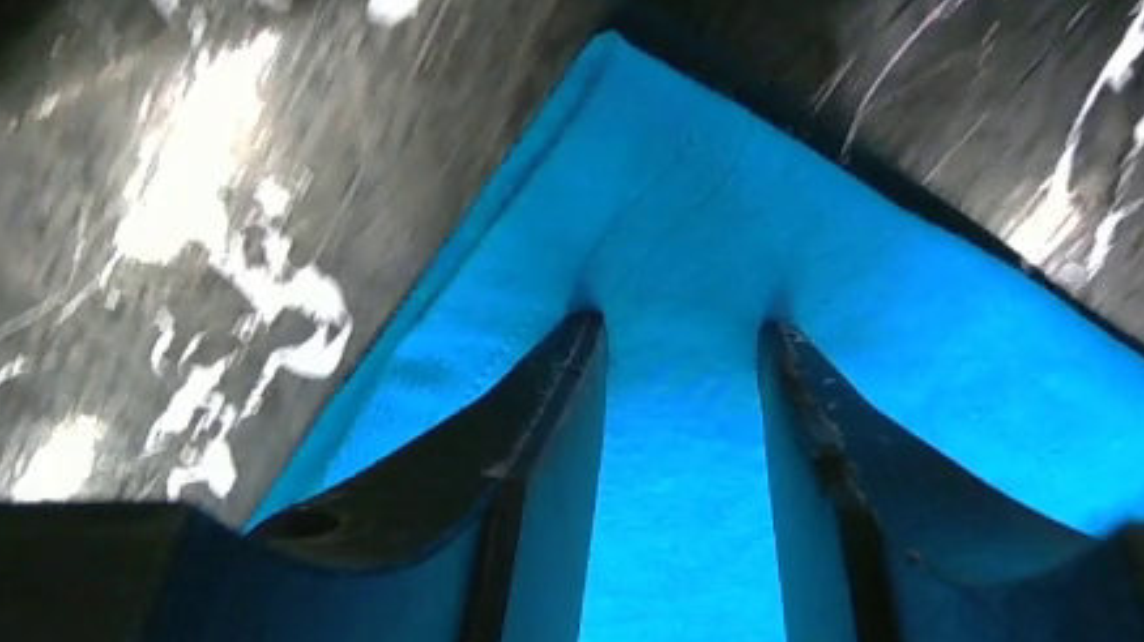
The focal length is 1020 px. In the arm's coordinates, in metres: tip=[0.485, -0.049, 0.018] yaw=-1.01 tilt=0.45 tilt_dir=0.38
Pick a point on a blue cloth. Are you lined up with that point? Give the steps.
Blue cloth: at (646, 204)
Going straight down, the gripper lands at: (679, 339)
Error right in the image ≈ -0.004 m
Error up in the image ≈ 0.022 m
Image right, in the arm's axes = (cos(yaw), sin(yaw)) = (cos(-1.01), sin(-1.01)) = (0.532, -0.847)
Image up, in the arm's axes = (-sin(yaw), cos(yaw)) = (0.847, 0.532)
Move = error right × image right + error up × image up = -0.004 × (0.532, -0.847) + 0.022 × (0.847, 0.532) = (0.017, 0.015) m
New position = tip + move = (0.485, -0.049) + (0.017, 0.015) = (0.502, -0.034) m
Distance to move = √(0.017² + 0.015²) = 0.023 m
Lined up (within 0.02 m)? 0.023 ≥ 0.02, so no
